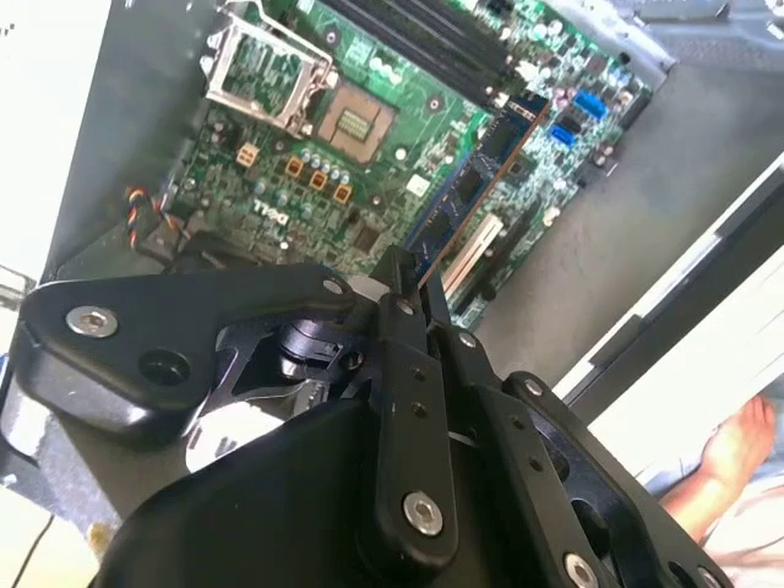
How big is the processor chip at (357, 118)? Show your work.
True size ≈ 4.0 cm
Edge pixels: (339, 149), (371, 96)
Size in pixels = √((371 − 339)² + (149 − 96)²) = 62 px
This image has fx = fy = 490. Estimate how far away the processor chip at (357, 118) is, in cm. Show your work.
Depth = focal length × true size / size in pixels = 490 × 4.0 / 62 = 31.6 cm
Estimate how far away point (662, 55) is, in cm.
30.6
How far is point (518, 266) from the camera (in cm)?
37.3
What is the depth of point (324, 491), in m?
0.068
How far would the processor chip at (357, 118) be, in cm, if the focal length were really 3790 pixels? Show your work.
Depth = focal length × true size / size in pixels = 3790 × 4.0 / 62 = 244.5 cm
